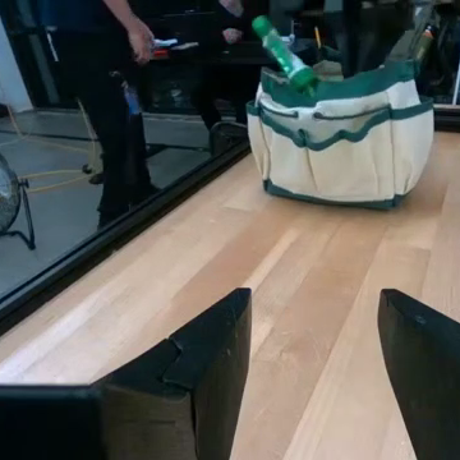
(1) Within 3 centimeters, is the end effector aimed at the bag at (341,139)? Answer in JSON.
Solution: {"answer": false}
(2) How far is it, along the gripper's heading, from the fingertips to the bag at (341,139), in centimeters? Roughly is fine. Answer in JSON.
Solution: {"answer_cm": 29}
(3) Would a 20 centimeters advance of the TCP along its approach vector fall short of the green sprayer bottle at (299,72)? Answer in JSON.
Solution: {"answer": true}
